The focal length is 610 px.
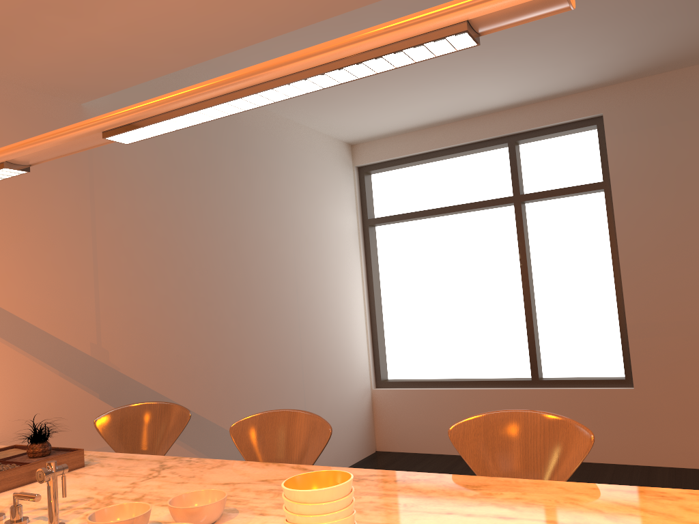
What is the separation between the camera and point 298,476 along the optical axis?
122 cm

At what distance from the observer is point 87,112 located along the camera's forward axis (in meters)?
3.29

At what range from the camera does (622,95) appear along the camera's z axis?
15.8ft

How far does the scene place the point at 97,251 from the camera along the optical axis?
3.25 meters

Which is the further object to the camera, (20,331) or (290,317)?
(290,317)

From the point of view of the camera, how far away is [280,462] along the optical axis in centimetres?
210

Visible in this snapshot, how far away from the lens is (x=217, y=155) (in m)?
4.20

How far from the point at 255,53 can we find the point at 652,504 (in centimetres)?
328

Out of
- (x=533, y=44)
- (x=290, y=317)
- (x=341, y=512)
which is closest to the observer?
(x=341, y=512)

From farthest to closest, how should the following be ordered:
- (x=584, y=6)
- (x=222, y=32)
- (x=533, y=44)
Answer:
(x=533, y=44) > (x=584, y=6) > (x=222, y=32)

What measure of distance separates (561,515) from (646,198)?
4.02 m

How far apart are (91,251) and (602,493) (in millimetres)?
2735

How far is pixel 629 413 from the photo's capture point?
15.5ft

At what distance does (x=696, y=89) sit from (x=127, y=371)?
14.6 feet

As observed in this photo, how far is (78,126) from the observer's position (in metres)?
1.42

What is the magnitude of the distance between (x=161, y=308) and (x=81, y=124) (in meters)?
2.32

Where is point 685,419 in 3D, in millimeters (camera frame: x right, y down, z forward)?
(2514, 1182, 4528)

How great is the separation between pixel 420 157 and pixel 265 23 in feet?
11.1

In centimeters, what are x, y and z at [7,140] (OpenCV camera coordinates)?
(-162, -57, 287)

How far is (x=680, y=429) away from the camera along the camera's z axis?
4544 millimetres

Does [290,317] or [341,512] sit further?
[290,317]

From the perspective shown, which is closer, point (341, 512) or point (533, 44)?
point (341, 512)

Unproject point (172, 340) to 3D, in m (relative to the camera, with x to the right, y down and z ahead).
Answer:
(-1.07, 0.47, 3.65)
